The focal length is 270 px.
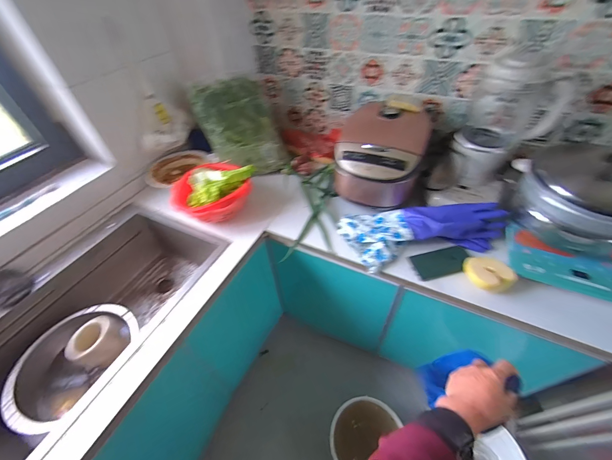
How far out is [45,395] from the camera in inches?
27.18

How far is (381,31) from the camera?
2.775ft

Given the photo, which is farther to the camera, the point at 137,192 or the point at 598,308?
the point at 137,192

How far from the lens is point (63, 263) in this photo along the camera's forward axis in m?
0.79

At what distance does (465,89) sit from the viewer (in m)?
0.84

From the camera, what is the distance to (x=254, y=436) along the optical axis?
1.21 meters

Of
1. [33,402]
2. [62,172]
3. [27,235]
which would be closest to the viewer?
[33,402]

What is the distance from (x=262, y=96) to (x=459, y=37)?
733mm

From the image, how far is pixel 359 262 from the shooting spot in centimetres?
73.4

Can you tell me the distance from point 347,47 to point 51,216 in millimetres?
1082

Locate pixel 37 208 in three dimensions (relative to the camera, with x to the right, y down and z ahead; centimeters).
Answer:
(-78.6, -6.4, 77.9)

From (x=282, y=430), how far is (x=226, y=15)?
1.77 meters

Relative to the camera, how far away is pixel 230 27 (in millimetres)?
1024

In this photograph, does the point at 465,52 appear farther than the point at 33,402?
Yes

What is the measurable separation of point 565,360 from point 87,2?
1936mm

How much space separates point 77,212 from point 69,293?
248mm

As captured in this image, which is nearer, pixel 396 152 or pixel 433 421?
pixel 433 421

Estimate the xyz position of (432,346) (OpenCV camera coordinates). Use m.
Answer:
(0.563, 0.515, 1.187)

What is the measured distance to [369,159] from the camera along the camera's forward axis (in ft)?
2.44

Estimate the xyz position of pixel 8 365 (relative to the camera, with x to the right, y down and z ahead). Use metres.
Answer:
(-0.738, 0.335, 0.662)

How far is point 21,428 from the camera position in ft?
1.94

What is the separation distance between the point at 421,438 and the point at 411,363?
1.03 metres

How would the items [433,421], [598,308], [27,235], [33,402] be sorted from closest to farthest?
[433,421], [598,308], [33,402], [27,235]
